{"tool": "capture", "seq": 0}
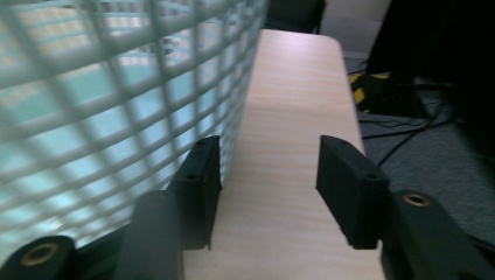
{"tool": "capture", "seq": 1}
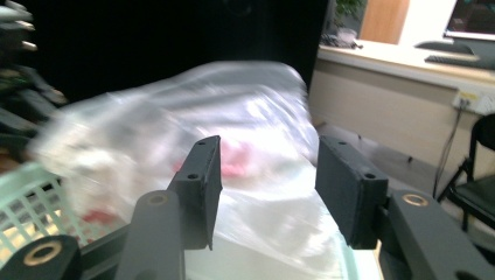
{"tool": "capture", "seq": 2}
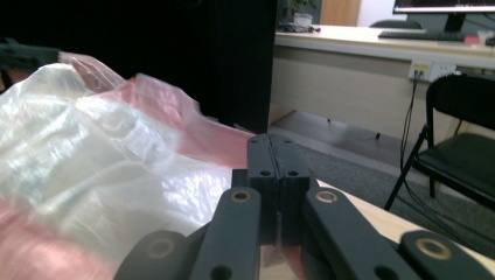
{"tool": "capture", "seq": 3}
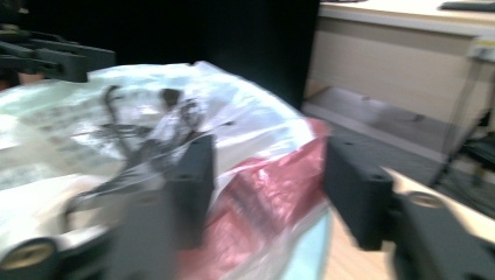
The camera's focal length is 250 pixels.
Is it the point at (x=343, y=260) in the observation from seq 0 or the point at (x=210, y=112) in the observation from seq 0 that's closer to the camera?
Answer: the point at (x=210, y=112) in the observation from seq 0
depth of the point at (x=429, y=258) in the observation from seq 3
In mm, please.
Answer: ~50 millimeters
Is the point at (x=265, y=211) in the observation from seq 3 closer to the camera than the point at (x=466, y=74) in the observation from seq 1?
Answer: yes
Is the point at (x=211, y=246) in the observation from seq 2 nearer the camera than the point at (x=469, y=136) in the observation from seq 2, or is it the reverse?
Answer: the point at (x=211, y=246) in the observation from seq 2
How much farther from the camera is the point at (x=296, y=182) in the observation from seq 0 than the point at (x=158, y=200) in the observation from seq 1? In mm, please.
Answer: 151 millimeters
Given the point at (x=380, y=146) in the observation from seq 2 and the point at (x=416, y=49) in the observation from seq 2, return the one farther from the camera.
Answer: the point at (x=380, y=146) in the observation from seq 2
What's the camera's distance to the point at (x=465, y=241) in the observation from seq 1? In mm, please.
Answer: ~54 millimeters
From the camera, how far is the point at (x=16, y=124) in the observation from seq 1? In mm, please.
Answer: ~197 millimeters
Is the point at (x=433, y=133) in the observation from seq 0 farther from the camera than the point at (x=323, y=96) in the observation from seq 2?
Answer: no
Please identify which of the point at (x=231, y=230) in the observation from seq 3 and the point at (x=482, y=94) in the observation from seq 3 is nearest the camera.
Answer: the point at (x=231, y=230) in the observation from seq 3
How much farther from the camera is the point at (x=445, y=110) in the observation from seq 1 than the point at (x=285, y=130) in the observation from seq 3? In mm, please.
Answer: 1077 millimeters
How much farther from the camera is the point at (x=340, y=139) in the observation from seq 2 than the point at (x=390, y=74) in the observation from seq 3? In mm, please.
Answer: 471 millimeters
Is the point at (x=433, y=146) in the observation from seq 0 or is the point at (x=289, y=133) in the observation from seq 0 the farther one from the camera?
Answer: the point at (x=433, y=146) in the observation from seq 0
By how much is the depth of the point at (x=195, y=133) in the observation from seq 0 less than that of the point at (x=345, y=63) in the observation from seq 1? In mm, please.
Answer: 1429 millimeters
